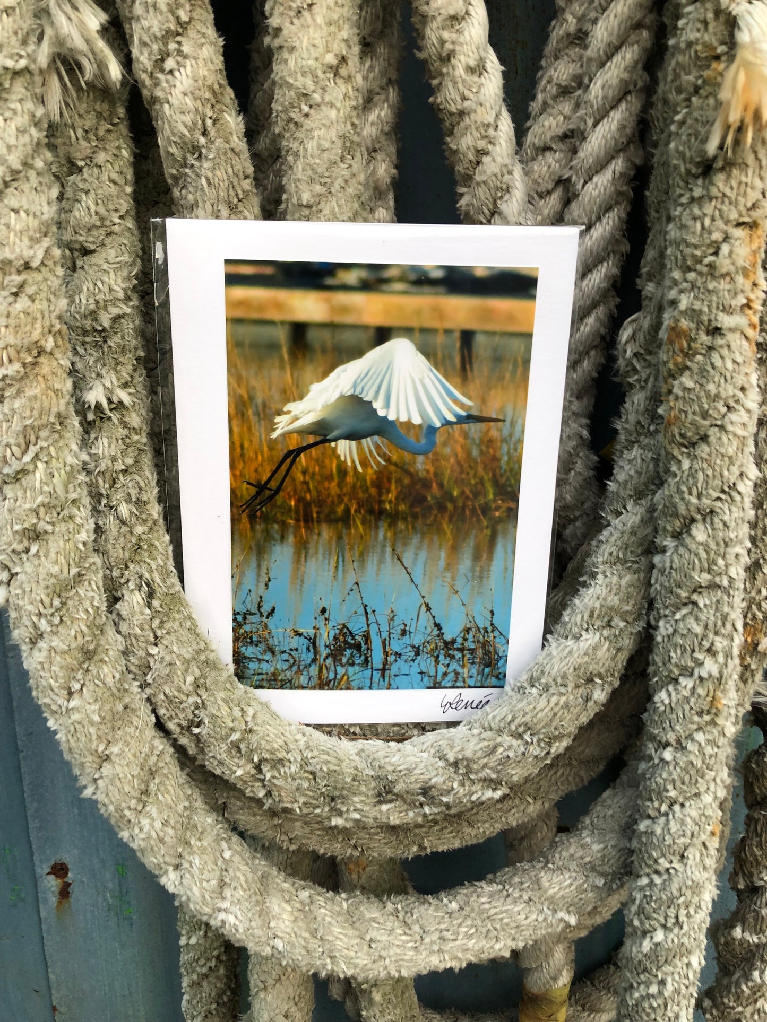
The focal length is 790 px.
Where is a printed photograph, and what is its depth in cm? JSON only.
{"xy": [376, 470], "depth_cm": 28.2}
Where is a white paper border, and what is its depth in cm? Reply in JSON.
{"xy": [209, 423], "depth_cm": 27.3}
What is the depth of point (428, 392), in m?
0.277
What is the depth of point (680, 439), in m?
0.253
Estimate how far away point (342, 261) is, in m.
0.260
